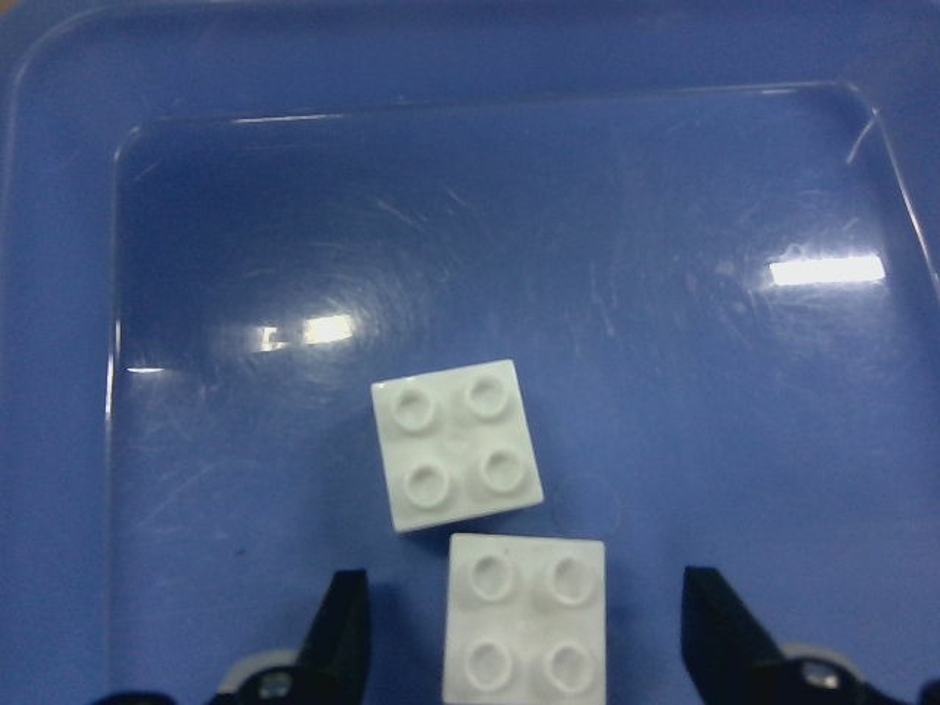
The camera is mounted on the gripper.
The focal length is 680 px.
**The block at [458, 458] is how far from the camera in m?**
0.145 metres

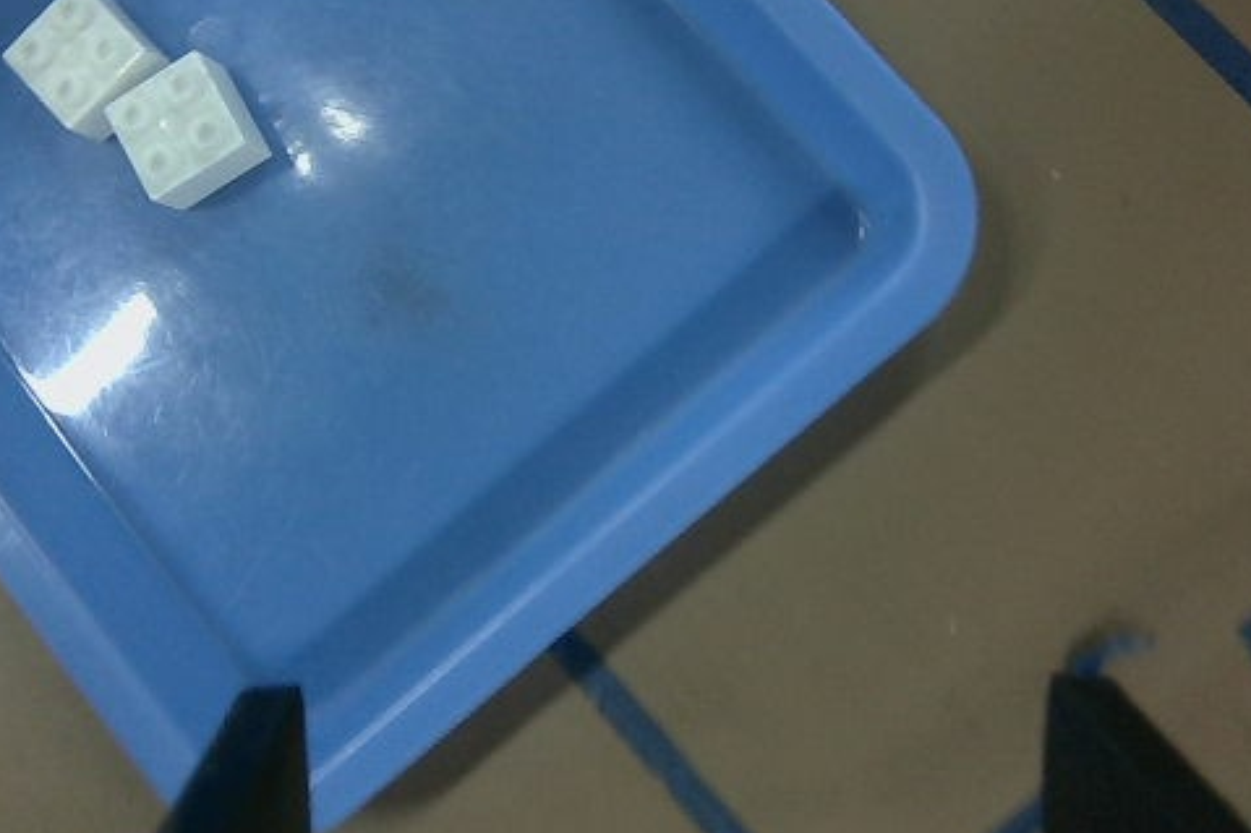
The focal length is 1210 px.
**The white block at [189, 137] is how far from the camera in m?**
0.340 metres

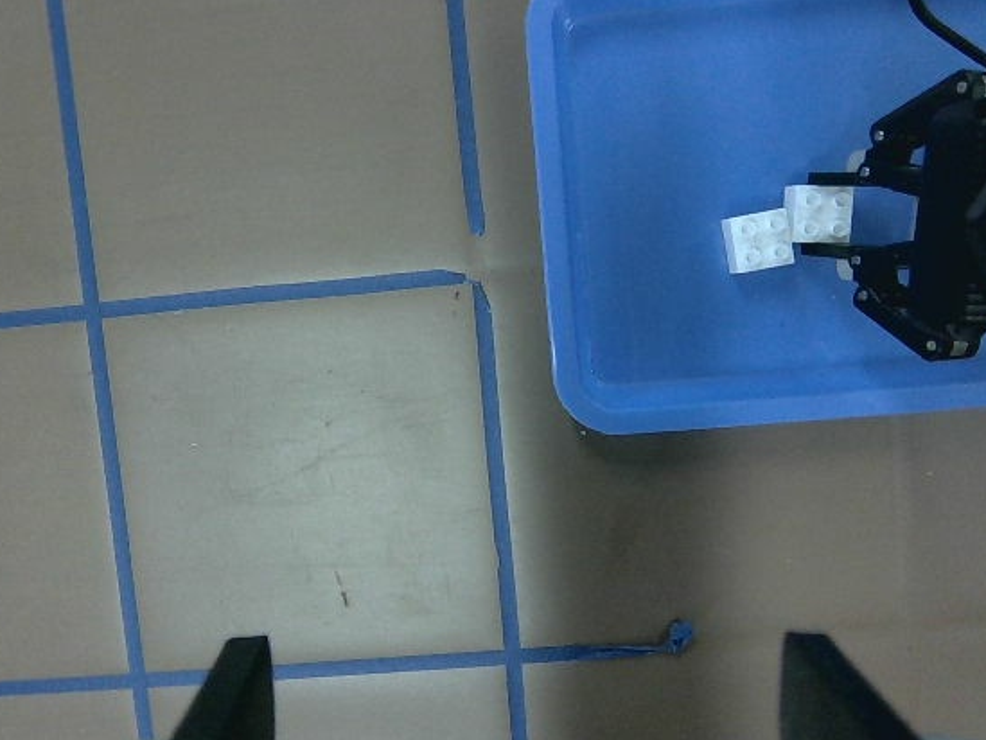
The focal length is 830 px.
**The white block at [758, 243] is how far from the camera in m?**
0.471 metres

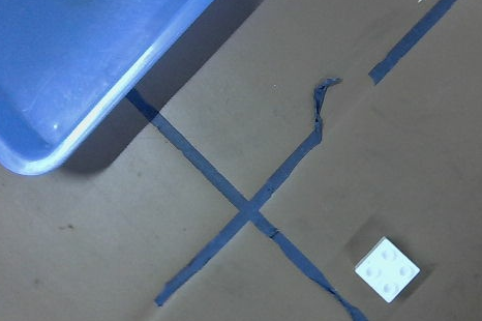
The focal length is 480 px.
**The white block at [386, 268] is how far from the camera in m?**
0.336 metres

